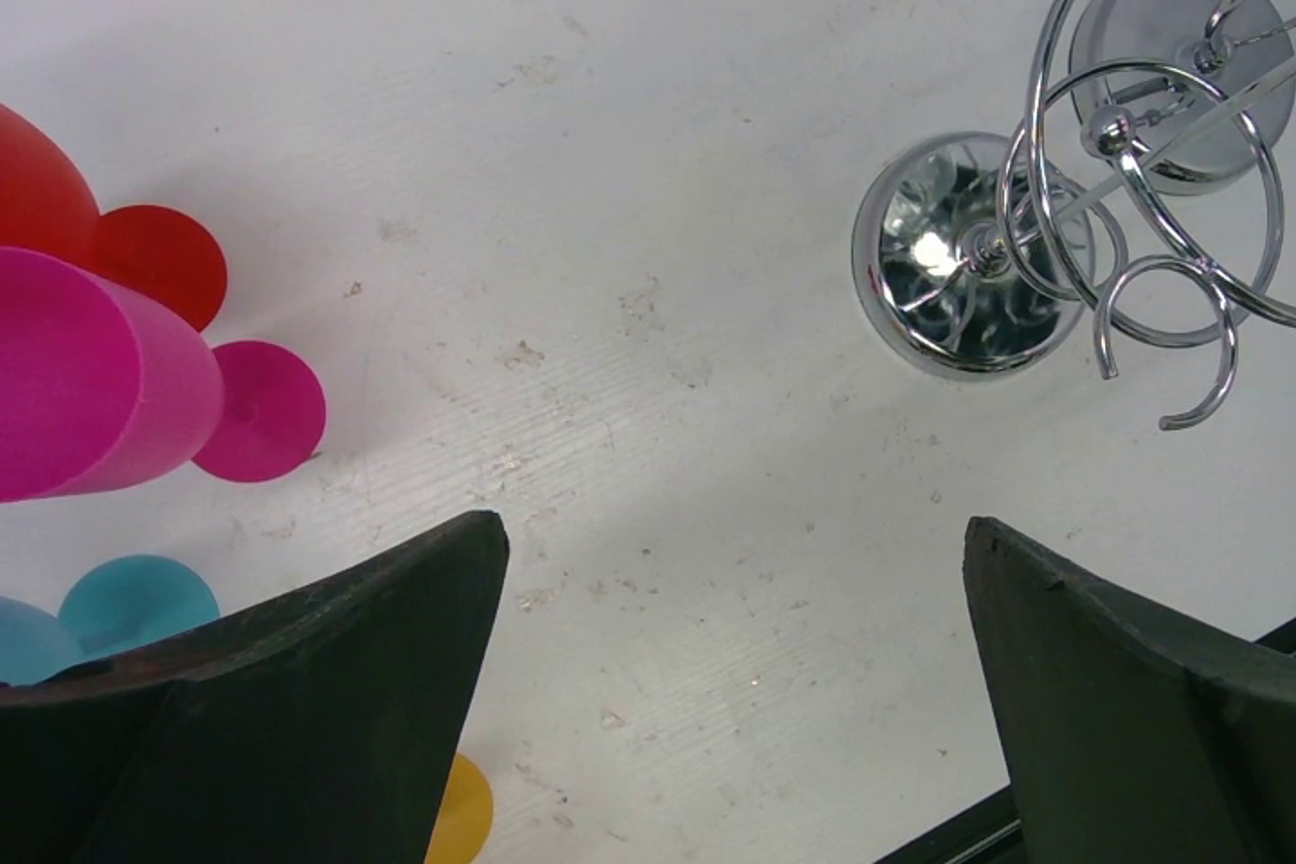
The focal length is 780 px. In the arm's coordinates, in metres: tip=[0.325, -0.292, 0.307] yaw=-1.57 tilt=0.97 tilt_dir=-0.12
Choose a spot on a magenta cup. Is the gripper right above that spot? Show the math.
Magenta cup: at (114, 396)
Where the gripper would land: (660, 506)
Offset right in the image ≈ -0.185 m
Offset up in the image ≈ 0.036 m
Image right, in the arm's axes = (cos(yaw), sin(yaw)) = (cos(-1.57), sin(-1.57)) = (0.001, -1.000)
Image up, in the arm's axes = (-sin(yaw), cos(yaw)) = (1.000, 0.001)
Move = offset right * image right + offset up * image up = -0.185 * (0.001, -1.000) + 0.036 * (1.000, 0.001) = (0.036, 0.185) m
New position = tip + move = (0.325, -0.292) + (0.036, 0.185) = (0.361, -0.107) m
Distance to move = sqrt(0.036^2 + 0.185^2) = 0.188 m
Lined up (within 0.02 m)? 0.188 >= 0.02, so no
